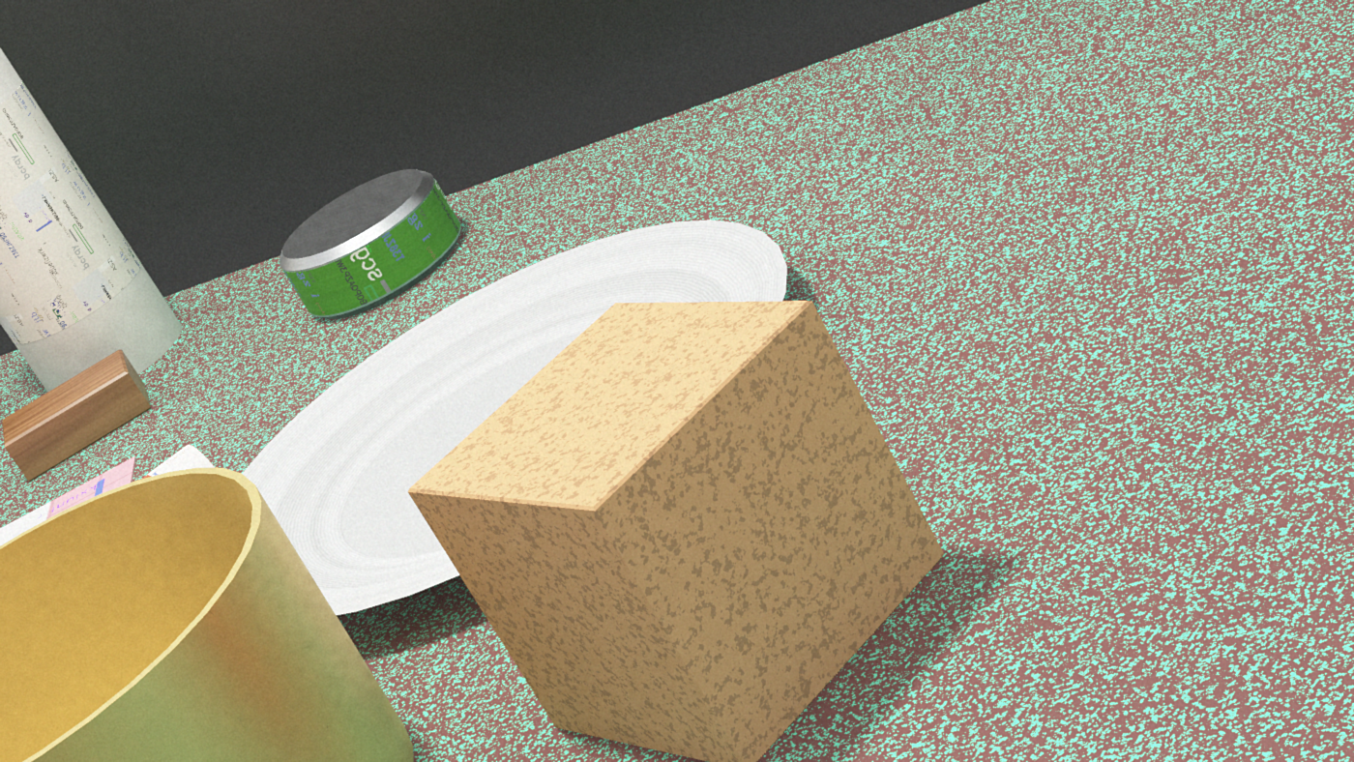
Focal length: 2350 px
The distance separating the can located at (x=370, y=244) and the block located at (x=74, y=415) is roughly 6.7 inches.
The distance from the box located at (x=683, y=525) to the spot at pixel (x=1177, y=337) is 7.6 inches.
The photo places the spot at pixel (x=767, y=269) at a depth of 34.4 inches.
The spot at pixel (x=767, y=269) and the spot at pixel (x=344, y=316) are 12.1 inches apart.
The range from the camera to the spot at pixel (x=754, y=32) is 47.7 inches.
